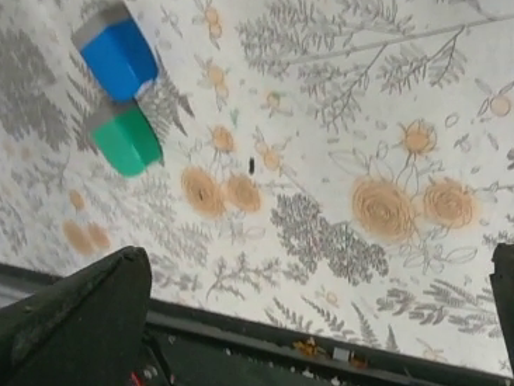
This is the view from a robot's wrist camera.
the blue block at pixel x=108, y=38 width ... 4cm
